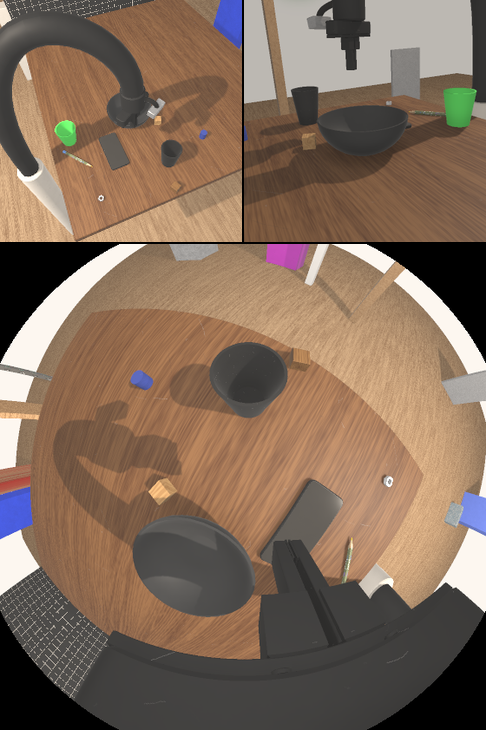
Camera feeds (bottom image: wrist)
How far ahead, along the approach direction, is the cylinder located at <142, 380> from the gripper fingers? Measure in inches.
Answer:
I'd say 4 in.
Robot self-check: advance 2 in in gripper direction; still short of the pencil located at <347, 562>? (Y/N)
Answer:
Y
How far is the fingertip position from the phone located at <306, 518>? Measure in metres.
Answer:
About 0.14 m straight-line.
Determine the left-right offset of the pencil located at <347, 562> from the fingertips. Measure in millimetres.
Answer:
Looks like 157 mm right.
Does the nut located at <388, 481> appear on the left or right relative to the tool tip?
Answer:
Easy: right.
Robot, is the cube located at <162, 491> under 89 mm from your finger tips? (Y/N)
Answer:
N
